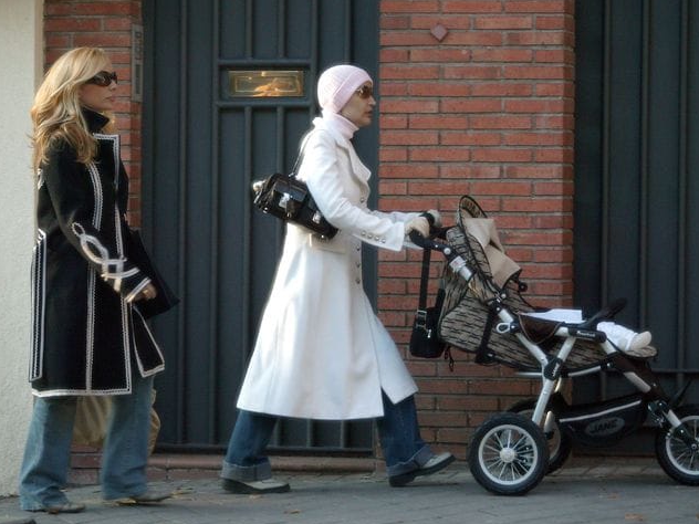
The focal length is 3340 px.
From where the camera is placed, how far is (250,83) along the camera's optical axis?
17095 millimetres

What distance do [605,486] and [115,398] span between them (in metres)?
2.55

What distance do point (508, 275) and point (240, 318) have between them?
2.60 meters

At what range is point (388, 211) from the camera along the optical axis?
16.5m

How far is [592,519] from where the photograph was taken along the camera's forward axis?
13.6 meters

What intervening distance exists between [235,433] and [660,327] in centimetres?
262

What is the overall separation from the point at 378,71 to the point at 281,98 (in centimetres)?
61

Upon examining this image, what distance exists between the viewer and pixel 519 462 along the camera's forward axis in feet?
48.3

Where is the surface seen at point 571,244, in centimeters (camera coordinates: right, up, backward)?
(110, 8, -1650)

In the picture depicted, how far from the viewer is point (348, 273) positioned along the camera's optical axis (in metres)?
15.1

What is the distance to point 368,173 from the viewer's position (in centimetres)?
1541

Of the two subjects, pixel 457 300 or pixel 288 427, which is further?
pixel 288 427

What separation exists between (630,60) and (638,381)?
246 cm

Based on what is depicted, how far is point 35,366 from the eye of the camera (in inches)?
538

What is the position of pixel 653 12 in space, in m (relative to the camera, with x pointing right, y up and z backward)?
(1.51, 1.24, -16.61)

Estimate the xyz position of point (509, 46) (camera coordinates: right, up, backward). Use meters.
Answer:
(0.78, 1.05, -16.26)

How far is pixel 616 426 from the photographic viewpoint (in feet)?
48.7

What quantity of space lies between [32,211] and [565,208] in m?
2.73

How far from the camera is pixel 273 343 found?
15.0 m
